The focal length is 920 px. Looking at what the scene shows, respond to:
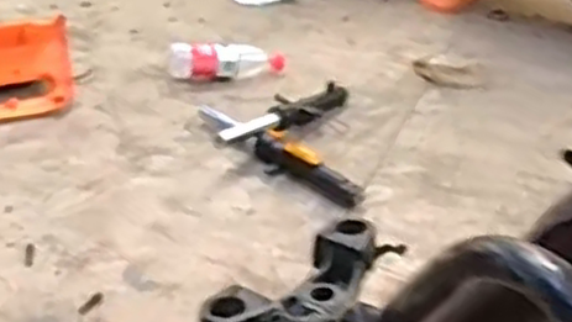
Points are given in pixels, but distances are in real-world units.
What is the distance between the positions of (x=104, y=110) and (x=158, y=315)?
0.532m

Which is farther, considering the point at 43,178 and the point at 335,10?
the point at 335,10

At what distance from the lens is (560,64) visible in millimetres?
1881

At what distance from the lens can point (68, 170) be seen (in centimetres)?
143.0

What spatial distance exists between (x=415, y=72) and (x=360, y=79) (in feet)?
0.404

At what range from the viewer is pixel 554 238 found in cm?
43.3

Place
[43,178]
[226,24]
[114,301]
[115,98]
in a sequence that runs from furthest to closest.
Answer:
[226,24] > [115,98] > [43,178] > [114,301]

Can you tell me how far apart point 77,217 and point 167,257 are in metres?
0.165

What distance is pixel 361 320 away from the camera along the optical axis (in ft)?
1.365

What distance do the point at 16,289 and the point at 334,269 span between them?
2.036 ft

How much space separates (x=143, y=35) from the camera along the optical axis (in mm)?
1930

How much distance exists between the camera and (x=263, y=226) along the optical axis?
132.8cm

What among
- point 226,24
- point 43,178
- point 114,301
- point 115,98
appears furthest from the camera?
point 226,24

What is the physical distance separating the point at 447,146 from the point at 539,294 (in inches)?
50.06

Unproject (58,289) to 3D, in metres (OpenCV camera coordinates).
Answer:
(-0.292, 0.165, 1.181)

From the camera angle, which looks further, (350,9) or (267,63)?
(350,9)

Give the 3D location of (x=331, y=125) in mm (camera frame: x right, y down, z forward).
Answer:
(81, -64, 1621)

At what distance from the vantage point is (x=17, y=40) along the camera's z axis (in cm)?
156.6

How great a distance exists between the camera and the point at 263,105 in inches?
64.51

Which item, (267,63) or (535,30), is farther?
(535,30)

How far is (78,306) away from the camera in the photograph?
3.798 ft

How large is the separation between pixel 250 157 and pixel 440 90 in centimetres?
46.1

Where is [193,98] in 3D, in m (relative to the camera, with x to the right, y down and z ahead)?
(-0.170, -0.115, 1.671)
